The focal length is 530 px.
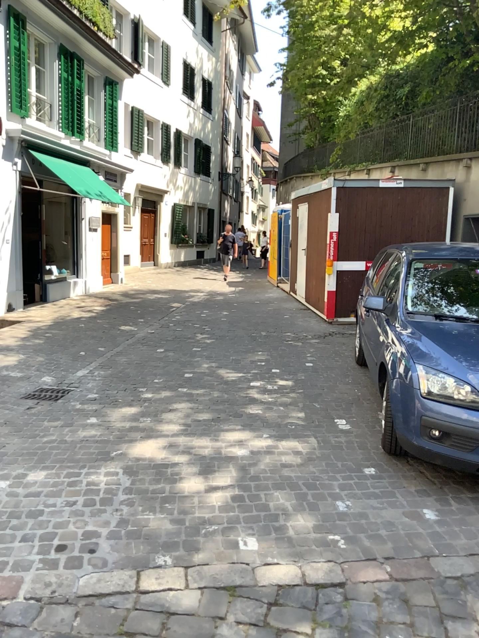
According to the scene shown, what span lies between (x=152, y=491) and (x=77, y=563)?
73cm

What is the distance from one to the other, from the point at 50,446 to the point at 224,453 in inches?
49.3

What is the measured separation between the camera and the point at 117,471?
340 cm

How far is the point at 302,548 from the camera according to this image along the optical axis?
2.63 metres

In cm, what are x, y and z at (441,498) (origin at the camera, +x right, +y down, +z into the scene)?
(119, 107, 314)

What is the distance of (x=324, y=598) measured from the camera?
7.48 ft

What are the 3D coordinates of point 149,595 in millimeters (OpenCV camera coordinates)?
(-387, 1188, 2260)

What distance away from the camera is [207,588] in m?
2.32

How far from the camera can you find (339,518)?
9.53 ft

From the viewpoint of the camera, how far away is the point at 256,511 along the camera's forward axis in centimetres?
295

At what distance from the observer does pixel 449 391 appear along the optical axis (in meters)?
3.25

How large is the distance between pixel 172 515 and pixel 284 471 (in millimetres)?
863

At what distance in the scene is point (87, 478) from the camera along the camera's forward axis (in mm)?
3291

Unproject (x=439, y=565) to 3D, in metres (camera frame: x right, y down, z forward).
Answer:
(0.95, 1.19, 2.53)

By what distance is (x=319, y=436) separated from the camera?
159 inches
